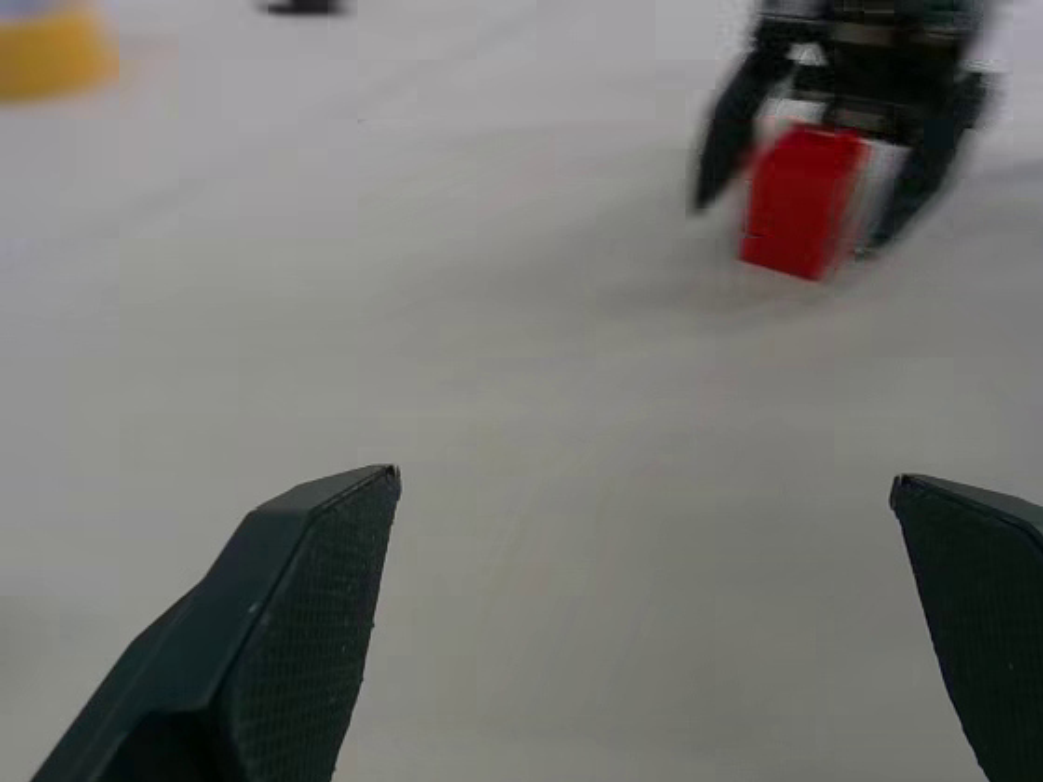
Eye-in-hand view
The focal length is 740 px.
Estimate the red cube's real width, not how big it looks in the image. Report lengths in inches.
1.4 inches
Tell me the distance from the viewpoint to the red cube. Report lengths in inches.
9.9 inches
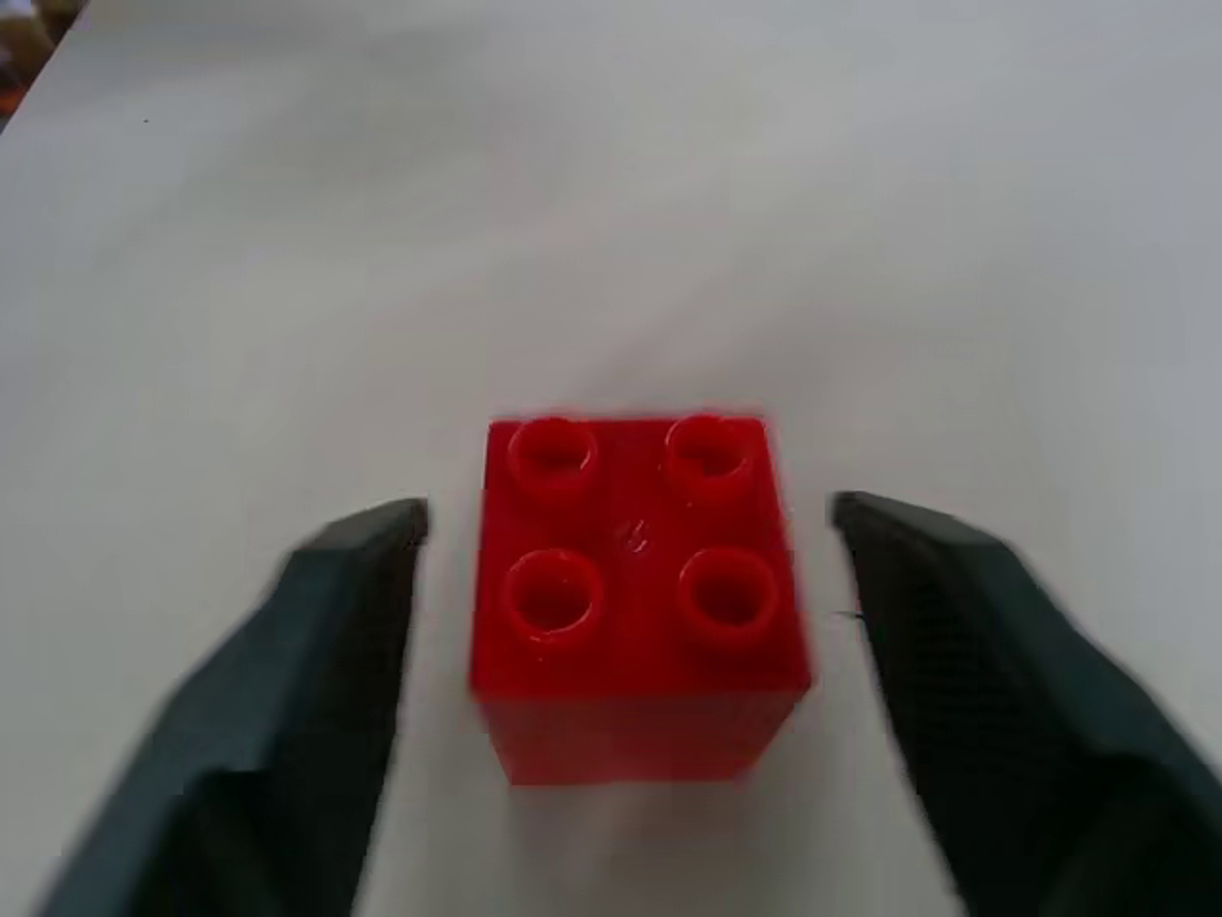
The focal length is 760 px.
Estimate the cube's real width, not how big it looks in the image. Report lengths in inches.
1.3 inches
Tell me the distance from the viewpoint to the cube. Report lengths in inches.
3.2 inches
